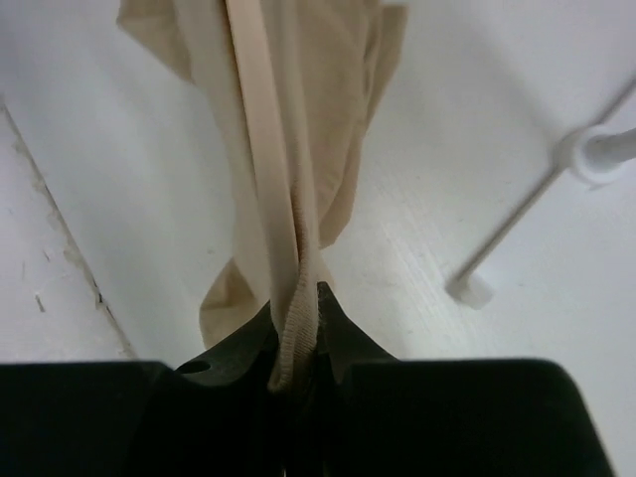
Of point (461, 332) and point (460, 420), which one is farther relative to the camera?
point (461, 332)

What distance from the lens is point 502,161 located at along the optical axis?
387mm

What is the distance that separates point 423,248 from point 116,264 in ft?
0.991

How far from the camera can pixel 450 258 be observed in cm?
38.5

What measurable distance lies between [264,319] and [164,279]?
1.024ft

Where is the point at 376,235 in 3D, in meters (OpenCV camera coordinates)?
(0.055, -0.006, 0.385)

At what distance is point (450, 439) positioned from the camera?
3.0cm

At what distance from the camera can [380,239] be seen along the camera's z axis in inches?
15.17

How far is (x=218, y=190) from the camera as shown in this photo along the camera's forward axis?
385mm

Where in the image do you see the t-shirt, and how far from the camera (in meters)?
(296,299), 0.119 meters

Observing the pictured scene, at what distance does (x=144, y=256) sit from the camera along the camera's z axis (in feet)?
1.260

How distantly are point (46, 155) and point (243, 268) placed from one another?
0.226m

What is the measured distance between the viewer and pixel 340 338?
0.296 ft

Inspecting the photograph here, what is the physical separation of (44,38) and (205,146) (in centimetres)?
19.3

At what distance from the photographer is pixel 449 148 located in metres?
0.386

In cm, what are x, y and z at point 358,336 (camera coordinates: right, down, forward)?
(0.9, 2.2, 9.2)

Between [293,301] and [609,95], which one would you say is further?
[609,95]

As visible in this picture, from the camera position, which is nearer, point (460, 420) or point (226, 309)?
point (460, 420)
